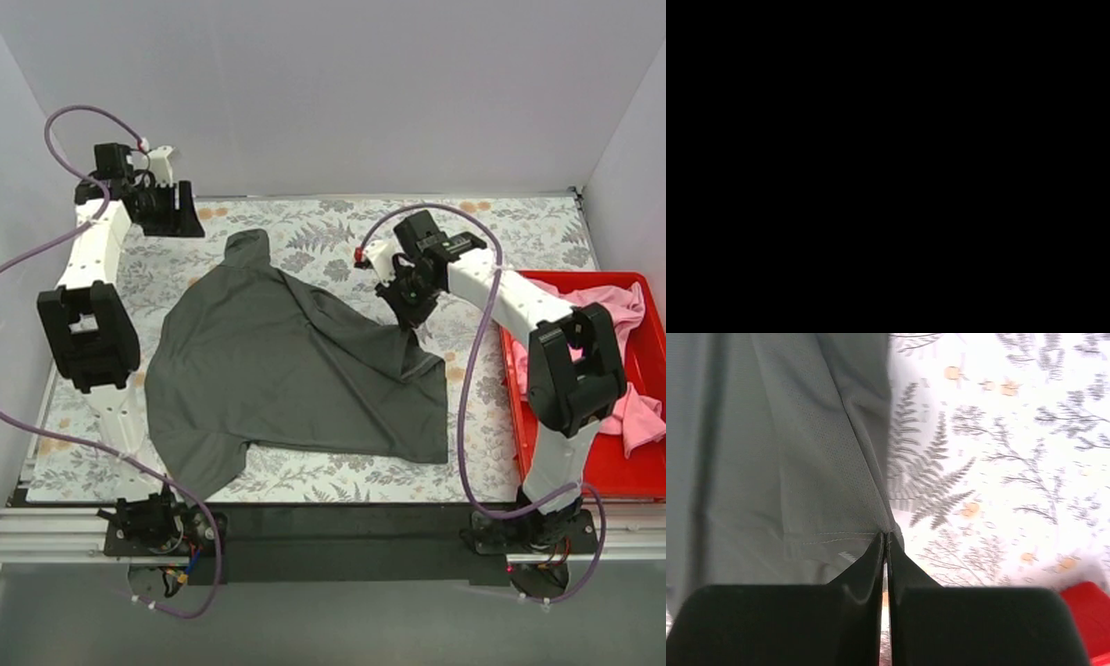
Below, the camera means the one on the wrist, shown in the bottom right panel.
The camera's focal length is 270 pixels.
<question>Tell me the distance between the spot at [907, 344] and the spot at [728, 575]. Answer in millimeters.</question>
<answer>roughly 250 mm</answer>
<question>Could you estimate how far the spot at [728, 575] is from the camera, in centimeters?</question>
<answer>That's 25.5 cm.</answer>
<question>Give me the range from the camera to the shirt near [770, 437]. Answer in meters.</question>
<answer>Approximately 0.196 m.</answer>
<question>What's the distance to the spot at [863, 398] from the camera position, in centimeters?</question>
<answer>The spot at [863, 398] sits about 18.2 cm away.</answer>
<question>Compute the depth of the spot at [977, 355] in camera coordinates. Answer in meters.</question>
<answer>Estimated at 0.179 m.</answer>
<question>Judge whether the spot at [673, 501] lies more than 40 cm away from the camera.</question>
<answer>no</answer>
